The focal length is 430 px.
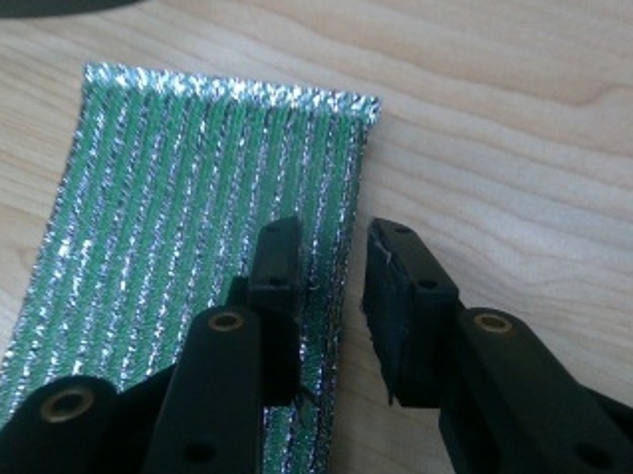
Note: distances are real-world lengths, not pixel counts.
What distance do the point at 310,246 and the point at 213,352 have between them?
0.045 metres

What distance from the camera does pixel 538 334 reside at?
0.406 ft

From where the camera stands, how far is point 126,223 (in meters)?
0.124

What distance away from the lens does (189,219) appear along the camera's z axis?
0.409 feet

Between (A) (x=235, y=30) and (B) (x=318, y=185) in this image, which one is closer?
(B) (x=318, y=185)

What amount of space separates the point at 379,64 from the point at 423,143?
33mm

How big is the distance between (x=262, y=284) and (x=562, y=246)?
99 millimetres

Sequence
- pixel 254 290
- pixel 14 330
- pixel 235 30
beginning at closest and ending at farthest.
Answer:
1. pixel 254 290
2. pixel 14 330
3. pixel 235 30

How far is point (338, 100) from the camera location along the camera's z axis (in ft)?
0.430

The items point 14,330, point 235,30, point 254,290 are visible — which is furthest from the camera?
point 235,30

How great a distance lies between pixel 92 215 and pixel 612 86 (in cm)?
16.9

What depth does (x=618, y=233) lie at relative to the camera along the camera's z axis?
0.431ft

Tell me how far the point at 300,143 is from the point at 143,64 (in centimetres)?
6.8

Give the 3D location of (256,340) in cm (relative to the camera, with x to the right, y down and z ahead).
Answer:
(-0.9, 1.6, 6.6)

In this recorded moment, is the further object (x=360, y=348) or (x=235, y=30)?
(x=235, y=30)

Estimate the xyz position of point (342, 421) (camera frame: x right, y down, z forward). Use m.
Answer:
(0.007, 0.050, 0.118)

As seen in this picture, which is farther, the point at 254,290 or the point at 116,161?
the point at 116,161

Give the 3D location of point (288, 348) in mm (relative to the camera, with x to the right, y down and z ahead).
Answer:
(-5, 20, 76)

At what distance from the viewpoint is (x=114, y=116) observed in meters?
0.131

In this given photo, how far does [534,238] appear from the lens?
0.131m

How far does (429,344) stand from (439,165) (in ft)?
0.250

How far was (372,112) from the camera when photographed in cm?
13.4

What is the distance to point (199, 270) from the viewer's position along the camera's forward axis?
0.397 ft
